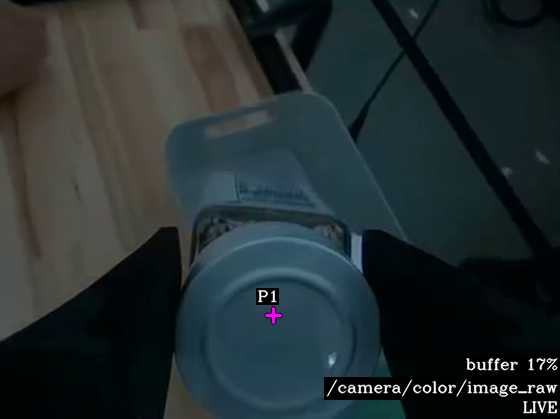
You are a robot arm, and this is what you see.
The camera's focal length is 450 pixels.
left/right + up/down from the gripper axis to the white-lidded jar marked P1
0.003 metres left, 0.003 metres down.
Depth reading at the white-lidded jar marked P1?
0.091 metres.
